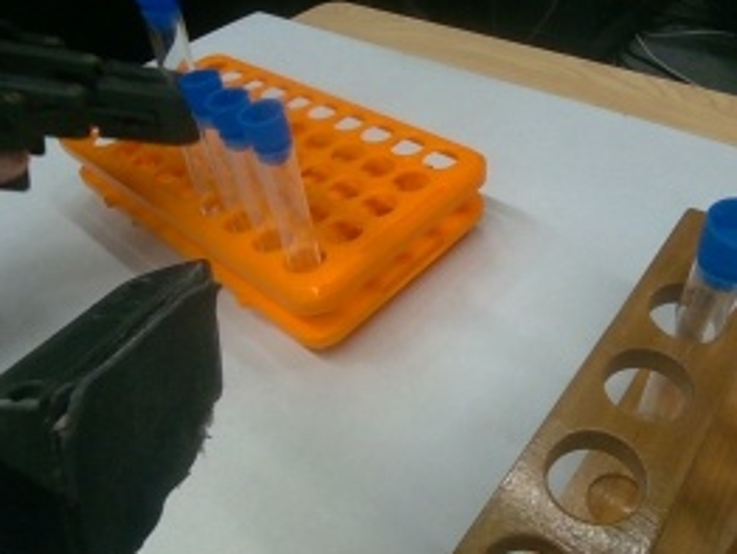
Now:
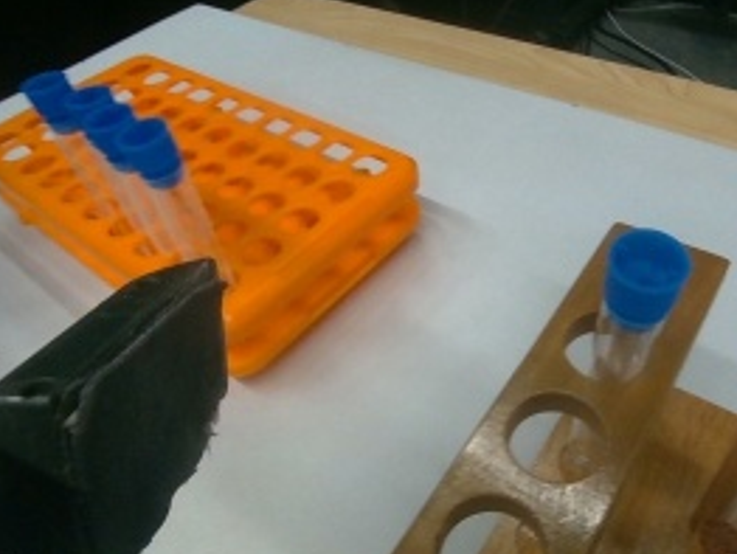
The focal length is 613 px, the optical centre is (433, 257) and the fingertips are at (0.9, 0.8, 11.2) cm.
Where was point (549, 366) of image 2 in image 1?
[637, 326]
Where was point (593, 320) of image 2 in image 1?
[677, 289]
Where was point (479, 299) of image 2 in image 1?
[540, 288]
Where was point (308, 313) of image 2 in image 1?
[382, 293]
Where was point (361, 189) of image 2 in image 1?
[433, 181]
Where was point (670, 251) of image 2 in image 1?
out of view
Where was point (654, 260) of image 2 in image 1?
out of view
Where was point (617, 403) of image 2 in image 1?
[700, 360]
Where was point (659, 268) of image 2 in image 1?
out of view
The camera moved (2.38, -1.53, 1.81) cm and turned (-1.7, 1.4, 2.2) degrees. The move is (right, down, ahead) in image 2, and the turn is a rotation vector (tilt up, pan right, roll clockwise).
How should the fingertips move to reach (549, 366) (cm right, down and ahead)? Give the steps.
In image 1: (637, 326)
Lens distortion: small
Without the rotation = (637, 326) rotated by (1.7, -1.4, -2.2) degrees = (622, 300)
Disparity in x = 622 - 549 = 73 px
Pixels from centre = 622 - 433 = 189 px
Depth = (focal length * move right - pixels from centre * move ahead) / disparity = (613 * 2.38 - 189 * 1.81) / 73 = (1458.94 - 342.09) / 73 = 1116.85 / 73 = 15.3 cm
Right of the camera = (x - centre x) * depth / focal length = (549 - 433) * 15.3 / 613 = 2.9 cm
Down from the camera = (y - centre y) * depth / focal length = (366 - 257) * 15.3 / 613 = 2.7 cm
From the fingertips = (right, down, depth) - fingertips = (2.9, 2.7, 15.3) - (0.9, 0.8, 11.2) = (2.0, 1.9, 4.1) cm
Between the fingers? no
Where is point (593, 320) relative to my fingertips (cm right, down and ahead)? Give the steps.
In image 1: (677, 289)
Lens distortion: small
Without the rotation = (677, 289) rotated by (1.7, -1.4, -2.2) degrees = (660, 262)
Disparity in x = 660 - 593 = 67 px
Pixels from centre = 660 - 433 = 227 px
Depth = (focal length * move right - pixels from centre * move ahead) / disparity = (613 * 2.38 - 227 * 1.81) / 67 = (1458.94 - 410.87) / 67 = 1048.07 / 67 = 15.6 cm
Right of the camera = (x - centre x) * depth / focal length = (593 - 433) * 15.6 / 613 = 4.1 cm
Down from the camera = (y - centre y) * depth / focal length = (320 - 257) * 15.6 / 613 = 1.6 cm
From the fingertips = (right, down, depth) - fingertips = (4.1, 1.6, 15.6) - (0.9, 0.8, 11.2) = (3.2, 0.8, 4.4) cm
Between the fingers? no
